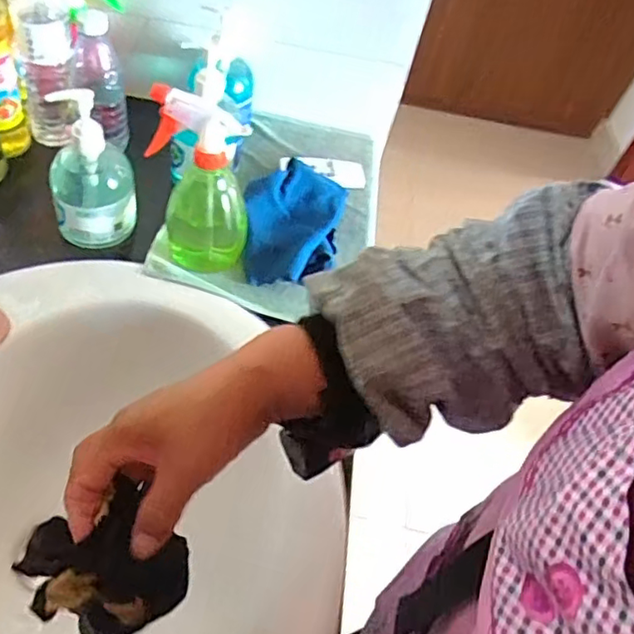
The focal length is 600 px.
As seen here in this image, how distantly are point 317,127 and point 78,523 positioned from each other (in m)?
0.622

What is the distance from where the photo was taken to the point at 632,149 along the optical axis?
7.269 ft

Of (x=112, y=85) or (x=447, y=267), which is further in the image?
(x=112, y=85)

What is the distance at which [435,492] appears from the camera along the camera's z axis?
1.335 m

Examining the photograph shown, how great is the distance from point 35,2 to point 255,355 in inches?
21.27

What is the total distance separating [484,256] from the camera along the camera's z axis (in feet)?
1.151

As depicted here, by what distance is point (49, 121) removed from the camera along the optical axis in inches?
26.70

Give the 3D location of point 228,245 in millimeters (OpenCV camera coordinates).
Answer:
(-96, -77, 630)

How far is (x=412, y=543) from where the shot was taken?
1338mm

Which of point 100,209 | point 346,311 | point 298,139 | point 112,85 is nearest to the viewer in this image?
point 346,311

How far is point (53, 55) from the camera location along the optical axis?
613 millimetres

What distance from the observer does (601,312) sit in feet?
1.020

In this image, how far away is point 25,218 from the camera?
0.744 metres

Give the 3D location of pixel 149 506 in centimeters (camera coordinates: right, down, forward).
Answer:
(-9.4, 10.5, 33.0)

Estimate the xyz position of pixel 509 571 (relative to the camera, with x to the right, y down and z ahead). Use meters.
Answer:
(0.077, 0.104, 0.266)

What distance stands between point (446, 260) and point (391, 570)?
113.1cm

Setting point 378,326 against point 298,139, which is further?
point 298,139

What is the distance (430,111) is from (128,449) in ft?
7.966

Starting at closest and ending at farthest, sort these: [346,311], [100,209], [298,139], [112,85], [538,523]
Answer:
[538,523]
[346,311]
[100,209]
[112,85]
[298,139]

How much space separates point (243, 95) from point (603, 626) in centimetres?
67.8

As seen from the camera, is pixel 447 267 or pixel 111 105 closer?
pixel 447 267

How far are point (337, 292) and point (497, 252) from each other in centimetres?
9.2

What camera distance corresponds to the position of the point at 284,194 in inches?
25.64
